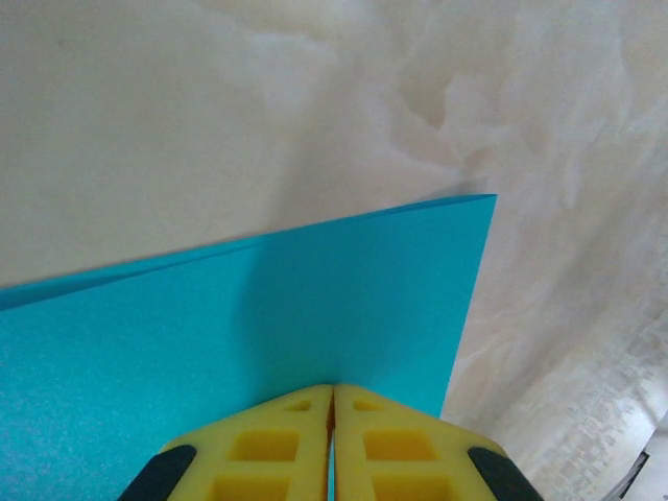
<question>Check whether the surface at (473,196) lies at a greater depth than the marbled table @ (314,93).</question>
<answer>yes</answer>
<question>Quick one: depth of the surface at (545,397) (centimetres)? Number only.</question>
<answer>18.7</answer>
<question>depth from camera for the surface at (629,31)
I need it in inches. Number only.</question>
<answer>4.0</answer>
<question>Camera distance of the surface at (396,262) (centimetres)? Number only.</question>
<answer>8.3</answer>
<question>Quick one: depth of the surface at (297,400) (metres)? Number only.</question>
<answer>0.080</answer>
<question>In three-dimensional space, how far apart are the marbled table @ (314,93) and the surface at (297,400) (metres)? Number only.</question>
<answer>0.056</answer>
